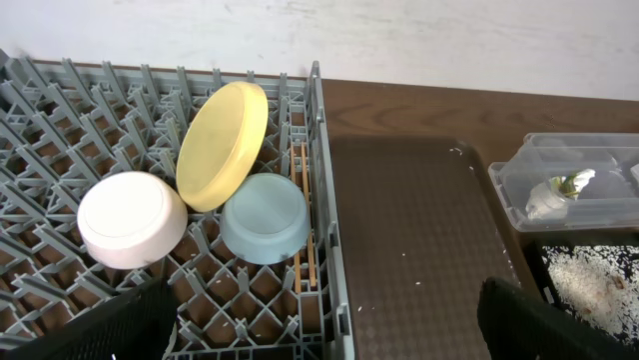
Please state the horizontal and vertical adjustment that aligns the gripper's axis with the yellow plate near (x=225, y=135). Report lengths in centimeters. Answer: The gripper should go 11.8 cm to the left and 5.3 cm down.
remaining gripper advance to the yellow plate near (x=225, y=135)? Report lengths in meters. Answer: 0.308 m more.
